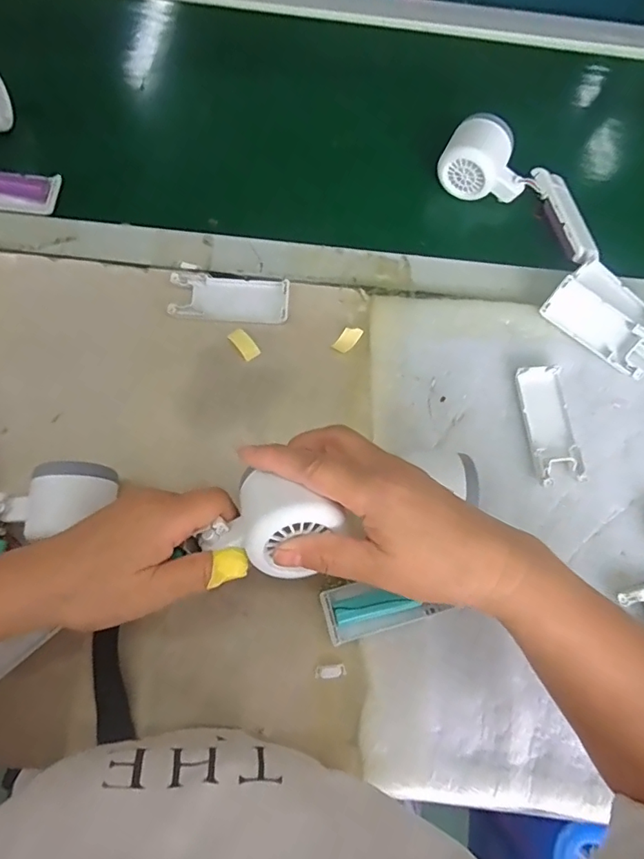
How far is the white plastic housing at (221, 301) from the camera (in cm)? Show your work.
Opposite edges: (167, 306), (287, 317)
True size ≈ 10.8 cm
Size in the image = √((287 - 167)² + (317 - 306)²) = 121 px
Focal length ≈ 510 px
Depth = focal length × true size / size in the image = 510 × 10.8 / 121 = 45.5 cm
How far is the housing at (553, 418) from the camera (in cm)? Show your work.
Opposite edges: (520, 367), (552, 481)
True size ≈ 10.2 cm
Size in the image = √((552 - 520)² + (481 - 367)²) = 118 px
Depth = focal length × true size / size in the image = 510 × 10.2 / 118 = 44.1 cm
